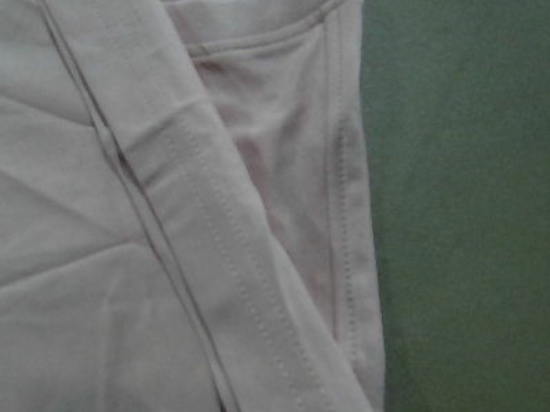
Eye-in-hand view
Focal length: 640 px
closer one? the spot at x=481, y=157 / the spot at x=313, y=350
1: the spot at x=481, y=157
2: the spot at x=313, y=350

2

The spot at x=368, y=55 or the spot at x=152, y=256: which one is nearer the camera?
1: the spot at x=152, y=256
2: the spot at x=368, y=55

1

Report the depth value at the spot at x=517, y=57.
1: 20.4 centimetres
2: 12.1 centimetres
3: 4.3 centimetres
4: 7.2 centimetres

1

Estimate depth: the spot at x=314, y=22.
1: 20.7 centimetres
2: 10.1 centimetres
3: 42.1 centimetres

1

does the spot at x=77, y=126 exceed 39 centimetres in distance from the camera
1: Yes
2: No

2

